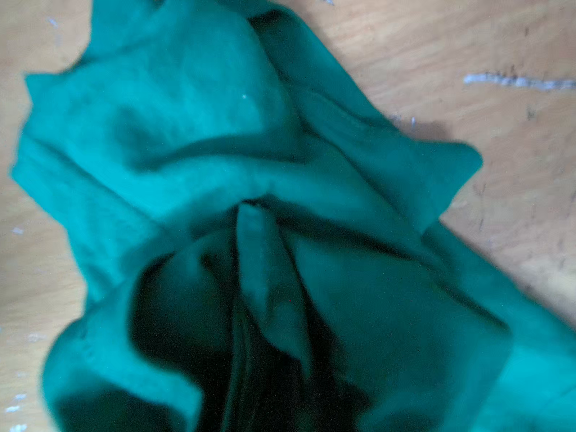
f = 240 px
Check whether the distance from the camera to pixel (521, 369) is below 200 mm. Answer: yes
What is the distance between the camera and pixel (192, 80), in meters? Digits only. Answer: 0.108
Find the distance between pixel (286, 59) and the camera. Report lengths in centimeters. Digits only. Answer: 11.5
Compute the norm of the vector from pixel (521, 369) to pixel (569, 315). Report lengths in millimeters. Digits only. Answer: 32
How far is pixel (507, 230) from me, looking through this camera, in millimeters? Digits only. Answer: 107
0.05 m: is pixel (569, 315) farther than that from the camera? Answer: yes
